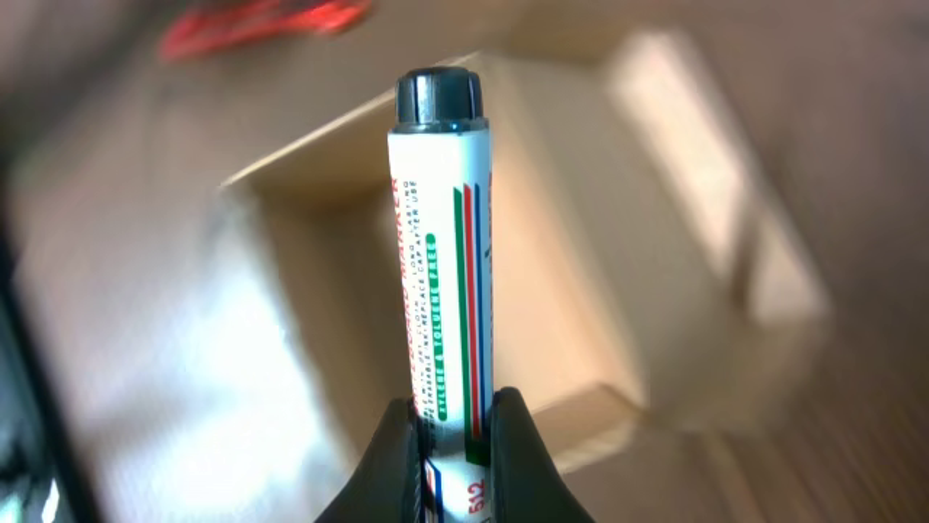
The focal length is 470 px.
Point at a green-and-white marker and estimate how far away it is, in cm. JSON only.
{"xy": [440, 135], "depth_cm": 6.5}
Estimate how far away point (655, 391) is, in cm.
29.7
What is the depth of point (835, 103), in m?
0.30
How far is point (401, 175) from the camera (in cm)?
6.9
